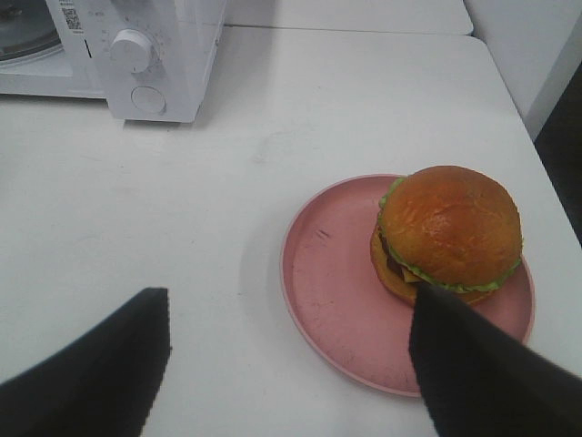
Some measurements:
Looking at this photo, what's the depth of the burger at 450,228? (in inches) 12.5 inches.
What's the z-distance of the round pink plate at 333,301 from the camera? (in inches) 15.2 inches.
hey which is further back, point 514,332 or point 231,38 Point 231,38.
Which is at a greater distance from the camera, point 258,15 or point 130,198? Point 258,15.
